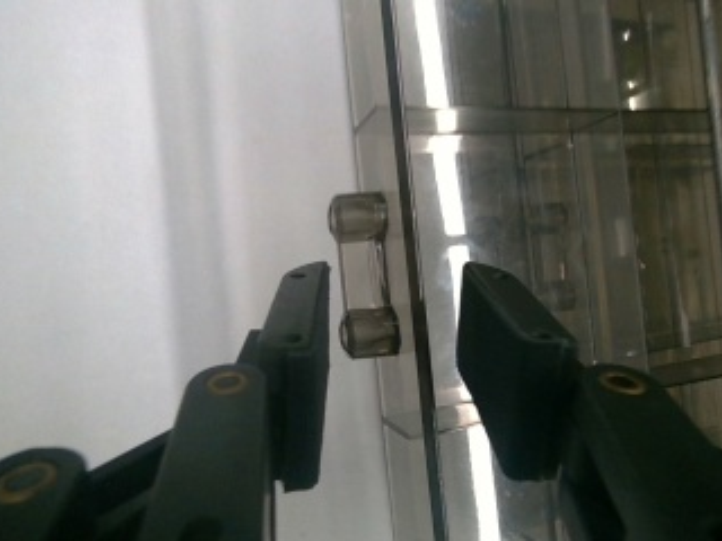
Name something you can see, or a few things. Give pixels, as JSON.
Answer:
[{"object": "small clear drawer handle", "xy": [366, 271]}]

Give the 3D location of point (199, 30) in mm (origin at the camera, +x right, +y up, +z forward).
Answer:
(-58, 86, 175)

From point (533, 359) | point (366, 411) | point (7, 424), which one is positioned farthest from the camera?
point (366, 411)

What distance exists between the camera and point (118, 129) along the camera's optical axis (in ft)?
0.54

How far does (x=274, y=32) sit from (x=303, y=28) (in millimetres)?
12

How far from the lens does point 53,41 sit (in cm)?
15.8

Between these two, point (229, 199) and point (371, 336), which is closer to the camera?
point (371, 336)

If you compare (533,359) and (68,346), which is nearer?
(533,359)

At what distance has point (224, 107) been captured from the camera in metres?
0.18

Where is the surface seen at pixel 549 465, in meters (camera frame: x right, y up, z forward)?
(0.030, -0.031, 0.077)

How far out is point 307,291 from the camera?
90 millimetres

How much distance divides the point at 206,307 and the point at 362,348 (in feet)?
0.33

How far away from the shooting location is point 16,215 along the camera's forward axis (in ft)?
0.50

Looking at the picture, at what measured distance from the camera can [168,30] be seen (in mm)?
171

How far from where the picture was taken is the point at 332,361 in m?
0.19

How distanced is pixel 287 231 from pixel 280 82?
0.06m

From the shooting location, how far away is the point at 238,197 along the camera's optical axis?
6.94 inches

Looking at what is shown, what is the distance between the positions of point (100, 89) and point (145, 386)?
10.1 centimetres
